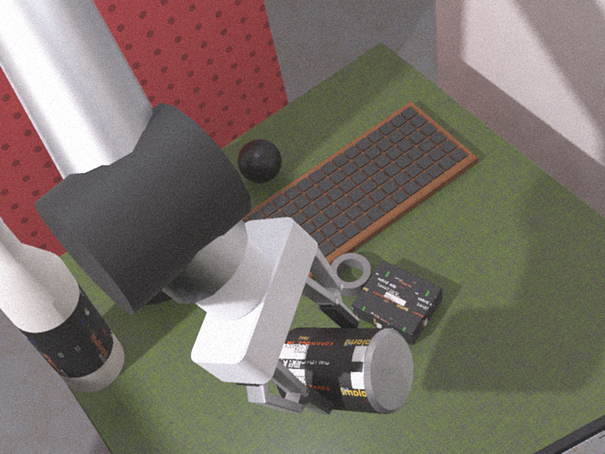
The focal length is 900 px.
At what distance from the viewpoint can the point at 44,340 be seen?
0.93 m

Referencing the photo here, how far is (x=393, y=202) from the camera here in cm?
110.1

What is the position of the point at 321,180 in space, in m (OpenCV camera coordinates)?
(0.023, -0.059, 1.140)

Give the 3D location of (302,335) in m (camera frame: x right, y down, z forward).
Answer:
(0.000, 0.099, 0.822)

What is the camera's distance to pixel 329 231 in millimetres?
1091

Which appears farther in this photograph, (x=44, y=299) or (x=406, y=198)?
(x=406, y=198)

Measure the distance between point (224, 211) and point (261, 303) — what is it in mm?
99

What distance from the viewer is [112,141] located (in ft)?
2.01

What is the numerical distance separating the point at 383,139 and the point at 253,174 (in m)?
0.17

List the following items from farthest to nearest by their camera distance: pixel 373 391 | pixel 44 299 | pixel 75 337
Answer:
pixel 75 337, pixel 44 299, pixel 373 391

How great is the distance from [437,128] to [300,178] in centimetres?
18.8

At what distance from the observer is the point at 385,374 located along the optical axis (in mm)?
773

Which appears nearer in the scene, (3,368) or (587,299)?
(587,299)

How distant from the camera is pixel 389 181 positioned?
44.08 inches

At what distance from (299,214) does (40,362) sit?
1075mm

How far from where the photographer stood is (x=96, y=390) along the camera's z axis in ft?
3.40

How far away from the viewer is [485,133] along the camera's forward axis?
116.1cm

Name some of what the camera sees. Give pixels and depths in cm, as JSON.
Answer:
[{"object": "keyboard", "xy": [370, 182], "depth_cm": 112.3}]
